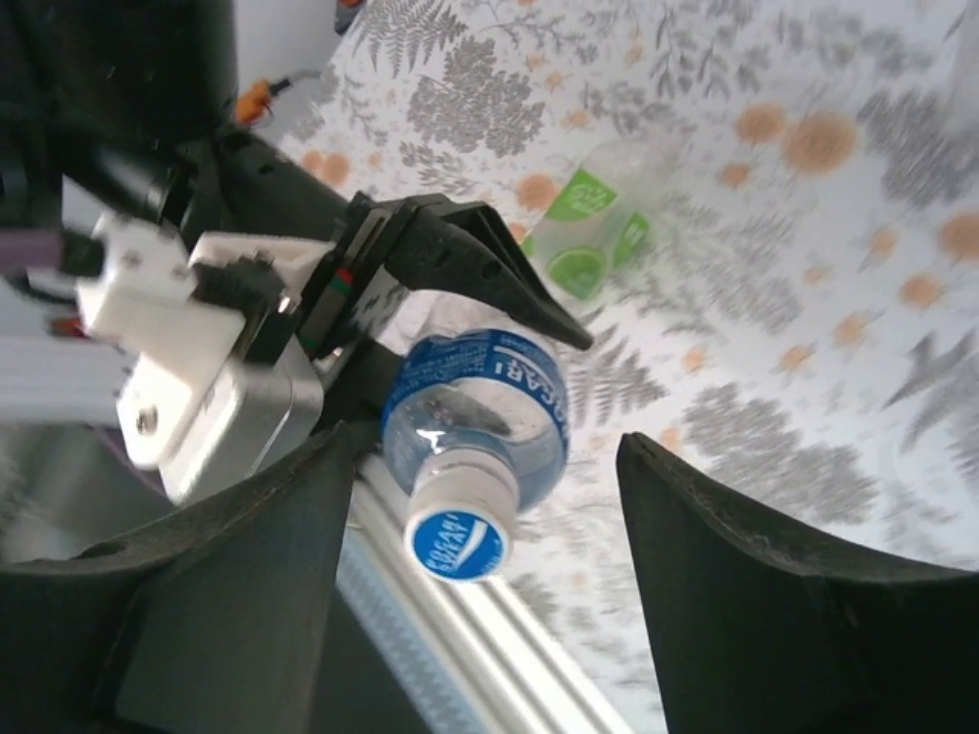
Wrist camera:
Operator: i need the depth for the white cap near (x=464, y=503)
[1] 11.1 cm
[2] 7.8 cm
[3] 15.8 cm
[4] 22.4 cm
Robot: 3
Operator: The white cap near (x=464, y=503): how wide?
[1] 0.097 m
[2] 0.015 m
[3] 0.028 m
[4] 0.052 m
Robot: 3
